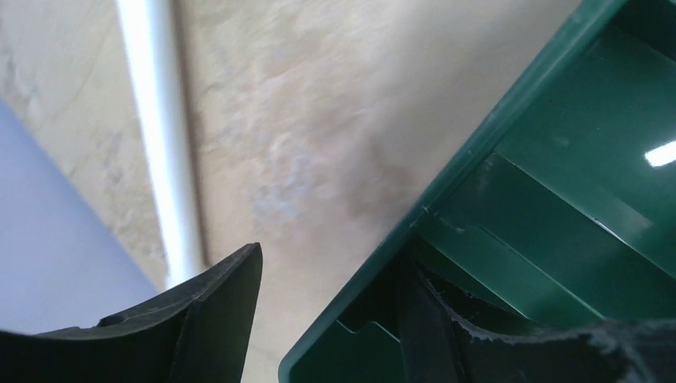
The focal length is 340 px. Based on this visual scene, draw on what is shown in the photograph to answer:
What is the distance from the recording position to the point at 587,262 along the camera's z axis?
0.145 meters

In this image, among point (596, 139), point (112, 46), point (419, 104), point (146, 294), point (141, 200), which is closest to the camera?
point (596, 139)

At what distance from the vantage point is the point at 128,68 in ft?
0.776

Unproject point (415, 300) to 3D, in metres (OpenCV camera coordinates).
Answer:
(0.021, 0.031, 0.098)

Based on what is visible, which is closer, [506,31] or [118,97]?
[506,31]

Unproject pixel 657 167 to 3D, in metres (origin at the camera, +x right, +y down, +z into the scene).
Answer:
(0.114, -0.009, 0.123)

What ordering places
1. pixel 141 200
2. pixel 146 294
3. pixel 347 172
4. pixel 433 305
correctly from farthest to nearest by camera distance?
pixel 146 294, pixel 141 200, pixel 347 172, pixel 433 305

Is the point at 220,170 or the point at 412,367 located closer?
the point at 412,367

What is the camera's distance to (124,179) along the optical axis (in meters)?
0.298

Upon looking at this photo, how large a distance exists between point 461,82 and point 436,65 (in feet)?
0.042

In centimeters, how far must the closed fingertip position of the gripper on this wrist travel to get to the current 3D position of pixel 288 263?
10.5

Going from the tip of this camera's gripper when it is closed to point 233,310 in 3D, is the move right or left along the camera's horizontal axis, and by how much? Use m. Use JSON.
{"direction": "left", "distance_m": 0.027}

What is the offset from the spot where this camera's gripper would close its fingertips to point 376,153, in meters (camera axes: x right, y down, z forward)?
(0.025, -0.045, 0.030)

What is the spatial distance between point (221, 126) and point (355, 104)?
95 mm

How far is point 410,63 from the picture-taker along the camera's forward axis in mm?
152

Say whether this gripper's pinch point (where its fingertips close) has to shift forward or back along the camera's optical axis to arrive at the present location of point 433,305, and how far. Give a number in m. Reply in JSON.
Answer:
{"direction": "back", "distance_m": 0.066}

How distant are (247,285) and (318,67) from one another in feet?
0.362

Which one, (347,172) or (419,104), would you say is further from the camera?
(347,172)

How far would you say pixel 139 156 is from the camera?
274 mm

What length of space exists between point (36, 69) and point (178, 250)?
0.660ft

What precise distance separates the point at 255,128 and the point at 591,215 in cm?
17.4

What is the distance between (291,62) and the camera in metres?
0.178

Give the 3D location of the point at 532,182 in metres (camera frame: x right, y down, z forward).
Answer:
(0.079, -0.004, 0.142)

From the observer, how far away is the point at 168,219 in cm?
24.8

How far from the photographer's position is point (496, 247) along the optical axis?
15.7cm

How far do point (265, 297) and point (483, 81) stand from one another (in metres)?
0.220

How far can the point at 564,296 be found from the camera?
0.501 ft
